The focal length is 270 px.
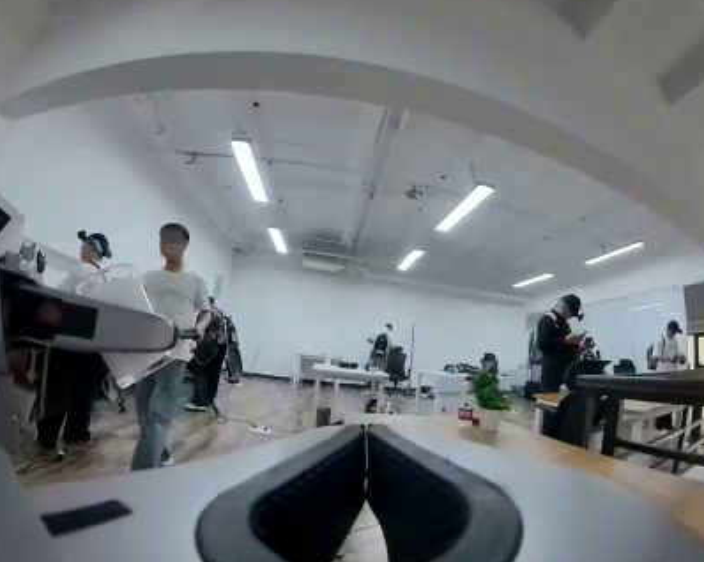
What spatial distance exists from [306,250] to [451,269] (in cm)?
372.3

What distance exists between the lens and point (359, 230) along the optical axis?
560.0cm

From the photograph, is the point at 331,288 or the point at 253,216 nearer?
the point at 253,216

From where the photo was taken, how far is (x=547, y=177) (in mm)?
3436

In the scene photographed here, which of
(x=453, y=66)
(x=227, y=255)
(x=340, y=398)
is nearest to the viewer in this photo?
(x=453, y=66)

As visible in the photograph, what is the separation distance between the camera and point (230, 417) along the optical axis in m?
3.173

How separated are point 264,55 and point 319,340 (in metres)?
5.978

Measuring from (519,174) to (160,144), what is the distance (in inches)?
210.69

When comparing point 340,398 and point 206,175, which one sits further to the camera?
point 340,398

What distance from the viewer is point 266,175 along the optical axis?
405.9cm

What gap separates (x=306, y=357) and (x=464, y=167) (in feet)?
17.060

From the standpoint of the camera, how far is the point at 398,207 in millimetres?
4953

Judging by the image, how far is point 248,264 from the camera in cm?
656.4

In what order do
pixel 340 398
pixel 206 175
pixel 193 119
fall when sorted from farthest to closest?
1. pixel 340 398
2. pixel 206 175
3. pixel 193 119

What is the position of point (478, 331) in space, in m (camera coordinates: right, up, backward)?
(3.376, -1.329, -6.643)

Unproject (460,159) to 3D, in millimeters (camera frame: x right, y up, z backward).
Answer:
(1536, 1752, -3511)

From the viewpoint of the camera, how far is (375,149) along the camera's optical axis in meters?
3.224

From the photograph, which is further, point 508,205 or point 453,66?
point 508,205

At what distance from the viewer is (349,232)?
5738mm

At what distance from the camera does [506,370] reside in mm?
6541

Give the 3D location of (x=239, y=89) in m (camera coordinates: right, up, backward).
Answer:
(-0.563, 0.959, -1.143)

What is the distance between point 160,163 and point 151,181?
1.092ft

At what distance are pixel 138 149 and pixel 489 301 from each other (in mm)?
7956
